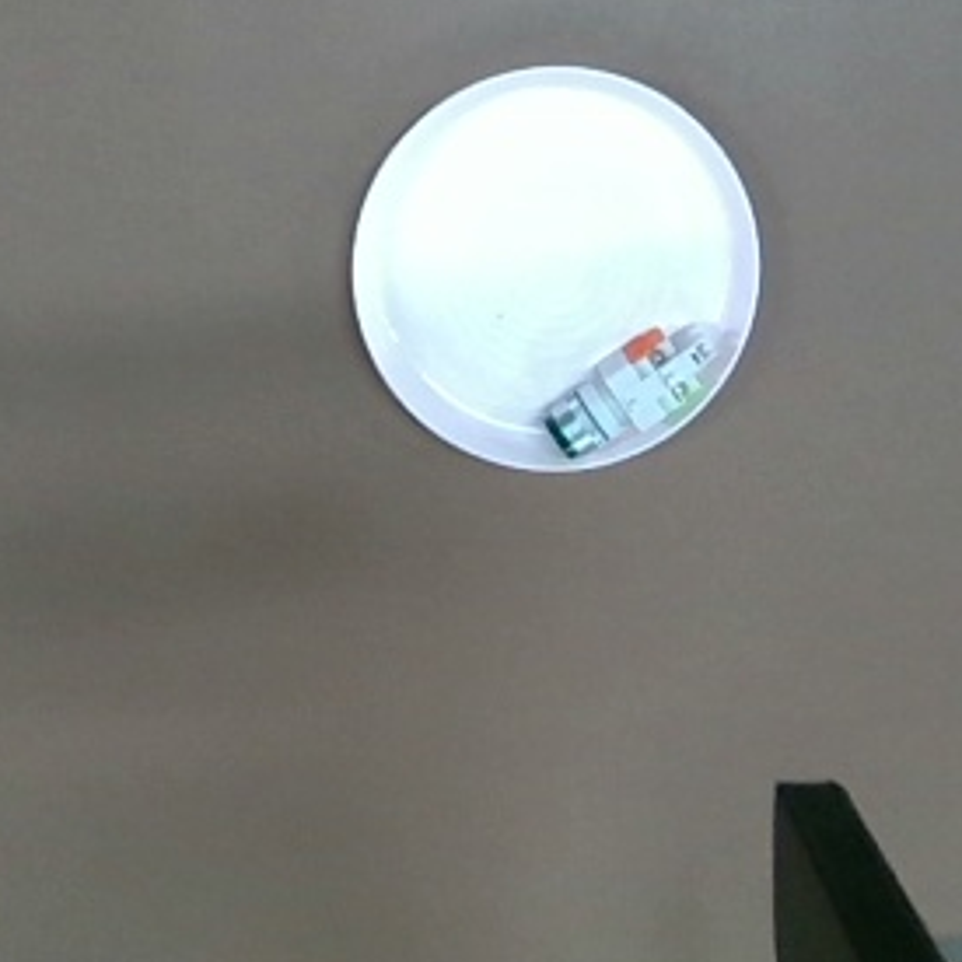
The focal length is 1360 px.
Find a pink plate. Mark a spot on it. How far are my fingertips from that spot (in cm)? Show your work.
Where the fingertips would meet: at (376, 813), depth ~ 16.4 cm
Pink plate: at (494, 225), depth ~ 62.6 cm
Forward = object depth - fingertip depth = 62.6 - 16.4 = 46.2 cm
Right of the fingertips ~ 2.4 cm
Down from the fingertips ~ -10.3 cm
Total distance = sqrt(forward**2 + right**2 + down**2) = sqrt(46.2**2 + 2.4**2 + (-10.3)**2) = 47.4 cm
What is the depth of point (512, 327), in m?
0.633
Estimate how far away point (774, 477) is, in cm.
64.6
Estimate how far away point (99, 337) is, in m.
0.638
